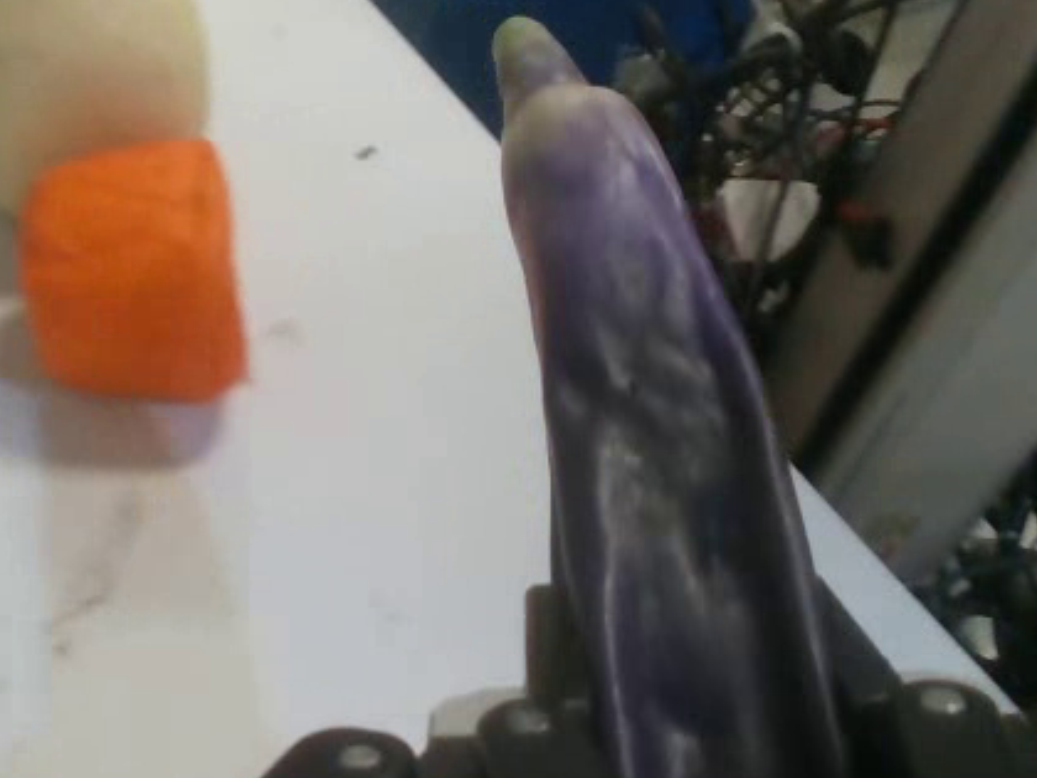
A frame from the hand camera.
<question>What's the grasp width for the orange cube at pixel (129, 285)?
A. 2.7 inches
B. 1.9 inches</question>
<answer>B</answer>
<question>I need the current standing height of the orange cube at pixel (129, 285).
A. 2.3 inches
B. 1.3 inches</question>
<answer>A</answer>
